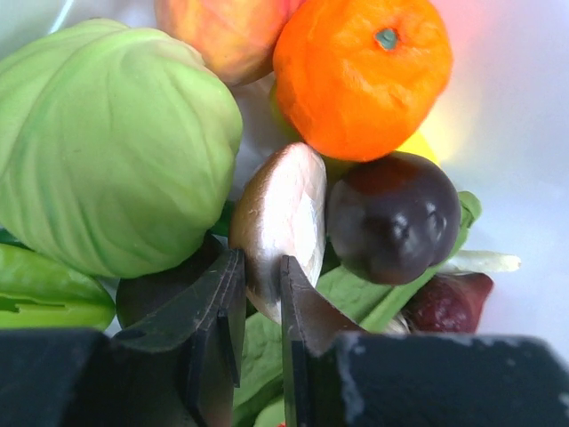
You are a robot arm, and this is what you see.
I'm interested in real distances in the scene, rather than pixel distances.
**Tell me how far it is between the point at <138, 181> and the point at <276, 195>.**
The estimated distance from the point at <276, 195> to the point at <138, 181> is 50 mm.

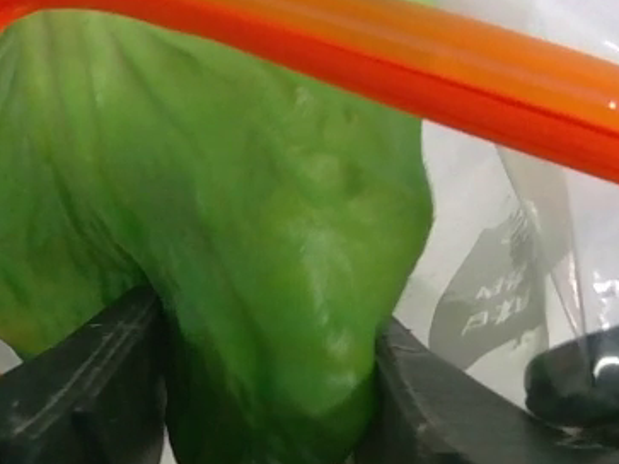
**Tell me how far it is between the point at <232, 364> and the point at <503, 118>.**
The estimated distance from the point at <503, 118> to the point at <232, 364> is 57 mm.

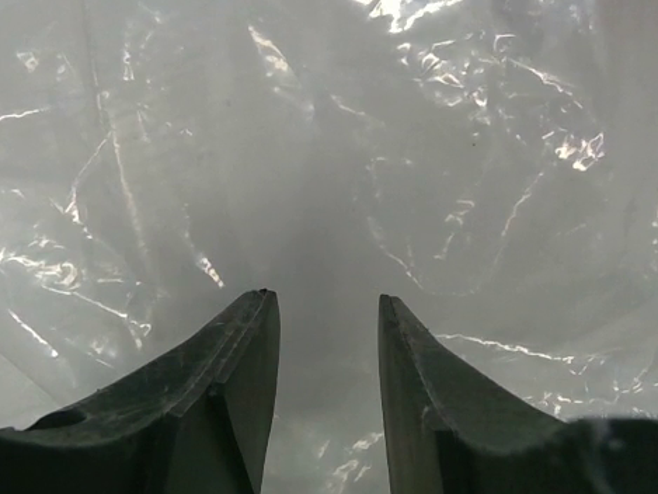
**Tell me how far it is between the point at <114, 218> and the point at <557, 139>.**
The estimated distance from the point at <557, 139> to the point at <114, 218> is 146 mm.

